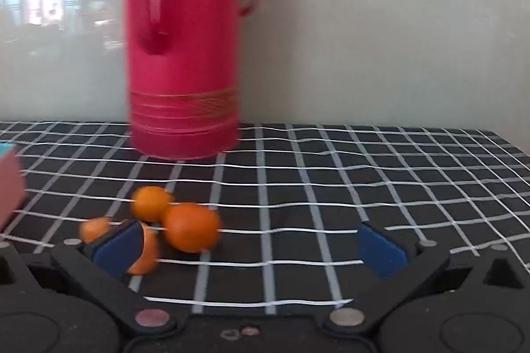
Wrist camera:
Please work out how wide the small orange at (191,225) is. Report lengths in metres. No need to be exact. about 0.04 m
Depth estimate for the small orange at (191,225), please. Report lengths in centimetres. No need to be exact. about 22 cm
